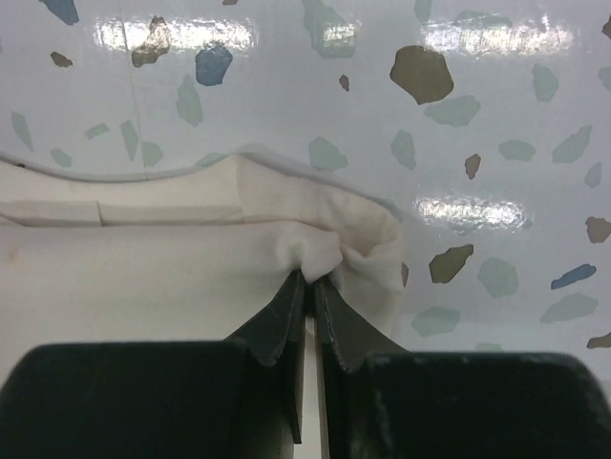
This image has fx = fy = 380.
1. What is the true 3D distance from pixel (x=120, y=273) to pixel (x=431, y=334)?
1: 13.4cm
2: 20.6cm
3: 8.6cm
1
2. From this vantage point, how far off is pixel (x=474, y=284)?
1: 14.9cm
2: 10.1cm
1
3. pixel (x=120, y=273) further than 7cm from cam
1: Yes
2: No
1
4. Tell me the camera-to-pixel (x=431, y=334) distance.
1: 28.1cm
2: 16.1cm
2
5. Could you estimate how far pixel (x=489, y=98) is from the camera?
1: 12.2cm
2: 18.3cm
1
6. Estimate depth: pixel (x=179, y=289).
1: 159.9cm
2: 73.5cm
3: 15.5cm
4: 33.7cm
3
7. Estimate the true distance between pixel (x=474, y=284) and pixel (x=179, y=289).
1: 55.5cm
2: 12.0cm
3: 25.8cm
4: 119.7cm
2
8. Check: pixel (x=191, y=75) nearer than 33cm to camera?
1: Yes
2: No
1
